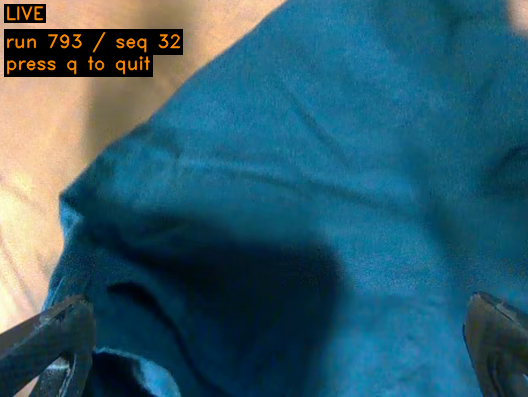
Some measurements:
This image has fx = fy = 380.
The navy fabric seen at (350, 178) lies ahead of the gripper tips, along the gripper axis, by 162 millimetres.
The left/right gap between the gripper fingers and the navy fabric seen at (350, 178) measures 49 millimetres right.
